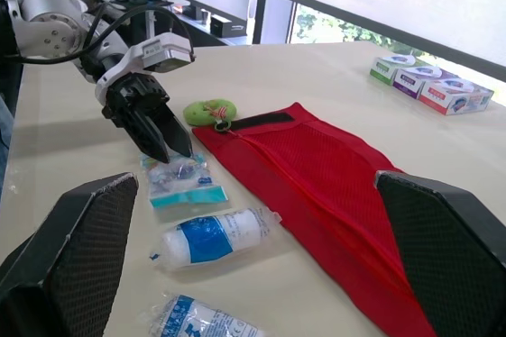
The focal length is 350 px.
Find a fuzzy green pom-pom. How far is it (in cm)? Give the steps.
Position in the image: (209, 111)
Endpoints: (183, 116), (237, 109)
Span in the image = sqrt((237 - 183)^2 + (116 - 109)^2) = 54 px
Actual span: about 7.5 cm
Depth = focal length * actual span / span in the image = 350 * 7.5 / 54 = 48.6 cm
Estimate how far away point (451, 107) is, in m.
0.538
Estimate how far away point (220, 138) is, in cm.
43.6
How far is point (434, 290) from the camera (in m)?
0.075
